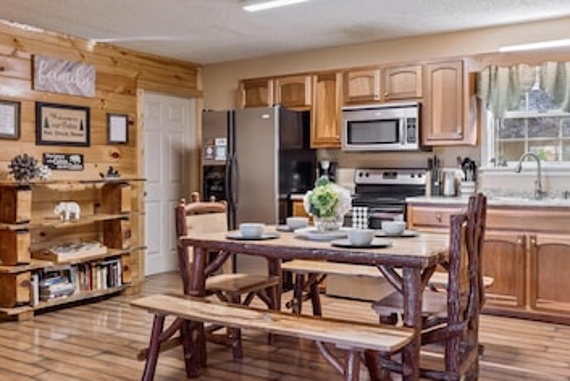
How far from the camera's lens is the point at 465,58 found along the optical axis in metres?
4.74

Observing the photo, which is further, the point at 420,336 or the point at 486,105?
the point at 486,105

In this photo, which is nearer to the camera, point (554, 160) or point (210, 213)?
point (210, 213)

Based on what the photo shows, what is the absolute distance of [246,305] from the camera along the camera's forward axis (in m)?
3.24

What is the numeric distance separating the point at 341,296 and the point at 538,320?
1688mm

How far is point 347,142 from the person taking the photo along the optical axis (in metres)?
5.33

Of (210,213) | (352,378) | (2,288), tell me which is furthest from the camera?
(2,288)

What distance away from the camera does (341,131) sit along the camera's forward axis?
17.7 ft

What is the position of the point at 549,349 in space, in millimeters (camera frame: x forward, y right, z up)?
(3480, 1690, -1011)

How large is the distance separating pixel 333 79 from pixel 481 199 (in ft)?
9.37

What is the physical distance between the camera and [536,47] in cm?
448

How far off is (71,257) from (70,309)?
437 mm

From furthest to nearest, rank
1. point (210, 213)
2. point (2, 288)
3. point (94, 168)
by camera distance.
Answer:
1. point (94, 168)
2. point (2, 288)
3. point (210, 213)

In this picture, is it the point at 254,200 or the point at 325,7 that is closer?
the point at 325,7

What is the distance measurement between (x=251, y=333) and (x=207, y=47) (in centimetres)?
303

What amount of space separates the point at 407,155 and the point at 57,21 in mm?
3301

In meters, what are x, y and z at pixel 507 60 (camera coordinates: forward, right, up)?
(4.57, 1.89, 1.10)

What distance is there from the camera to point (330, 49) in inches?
224

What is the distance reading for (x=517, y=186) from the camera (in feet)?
15.5

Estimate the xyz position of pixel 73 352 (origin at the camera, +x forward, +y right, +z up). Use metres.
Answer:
(3.68, -1.33, -1.02)

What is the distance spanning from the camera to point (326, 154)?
5.85 m

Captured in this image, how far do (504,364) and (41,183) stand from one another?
3.78 m

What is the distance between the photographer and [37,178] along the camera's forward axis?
4.70 metres
